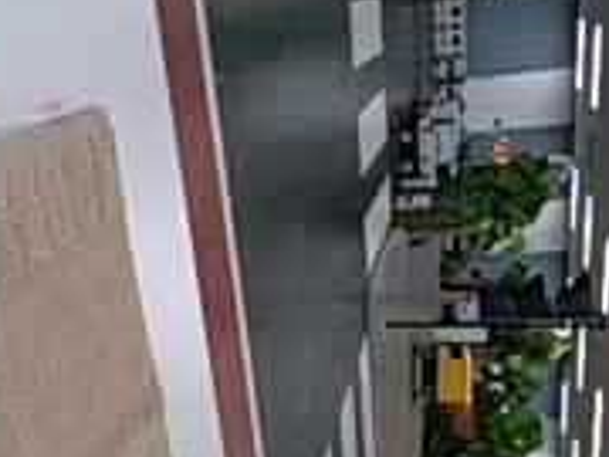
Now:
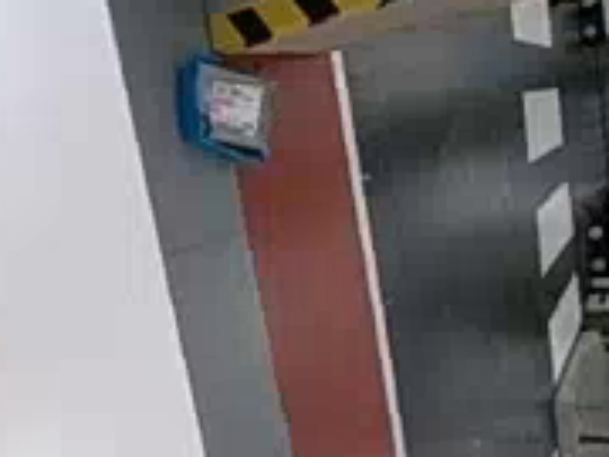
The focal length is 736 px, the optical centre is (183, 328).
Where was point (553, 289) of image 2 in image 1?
[369, 189]
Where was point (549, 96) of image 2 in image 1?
[372, 4]
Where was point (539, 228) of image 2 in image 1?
[359, 132]
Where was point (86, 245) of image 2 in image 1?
[139, 143]
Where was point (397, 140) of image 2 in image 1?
[245, 42]
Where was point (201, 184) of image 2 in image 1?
hidden
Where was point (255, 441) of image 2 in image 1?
hidden
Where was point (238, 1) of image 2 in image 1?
out of view
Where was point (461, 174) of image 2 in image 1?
[297, 78]
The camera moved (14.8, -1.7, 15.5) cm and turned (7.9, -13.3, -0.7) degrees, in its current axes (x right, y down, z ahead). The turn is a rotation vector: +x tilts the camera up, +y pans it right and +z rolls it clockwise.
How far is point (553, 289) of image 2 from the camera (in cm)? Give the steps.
In image 1: (369, 189)
Lens distortion: small
Without the rotation = (369, 189) rotated by (-7.9, 13.3, 0.7) degrees = (562, 288)
Parallax in x = 562 − 553 = 9 px, too small to triangulate
Estimated depth ≈ 637.1 cm
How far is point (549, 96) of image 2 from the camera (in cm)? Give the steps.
In image 1: (372, 4)
Lens distortion: small
Without the rotation = (372, 4) rotated by (-7.9, 13.3, 0.7) degrees = (558, 99)
Parallax in x = 558 − 549 = 9 px, too small to triangulate
Estimated depth ≈ 683.3 cm
